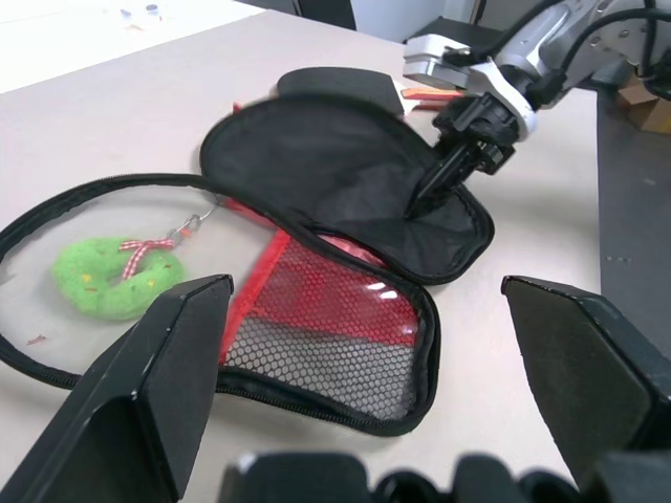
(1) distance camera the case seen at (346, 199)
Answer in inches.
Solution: 13
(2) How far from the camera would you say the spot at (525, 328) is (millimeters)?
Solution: 94
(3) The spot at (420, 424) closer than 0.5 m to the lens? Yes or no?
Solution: yes
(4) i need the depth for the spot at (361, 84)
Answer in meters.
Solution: 0.53
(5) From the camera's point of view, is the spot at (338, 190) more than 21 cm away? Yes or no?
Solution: yes
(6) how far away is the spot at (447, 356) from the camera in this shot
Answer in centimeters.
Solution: 24
